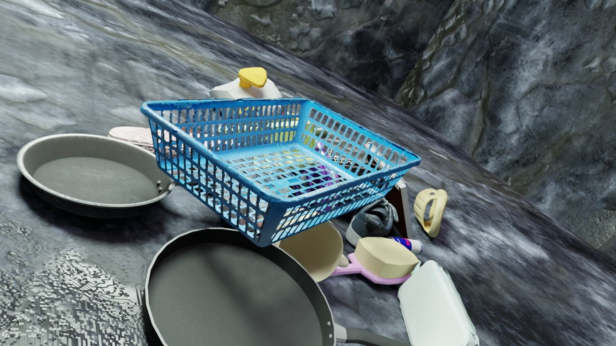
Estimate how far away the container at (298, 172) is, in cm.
64.2
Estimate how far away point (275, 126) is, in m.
0.879
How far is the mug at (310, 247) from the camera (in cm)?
66.2
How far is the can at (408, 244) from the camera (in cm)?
90.6
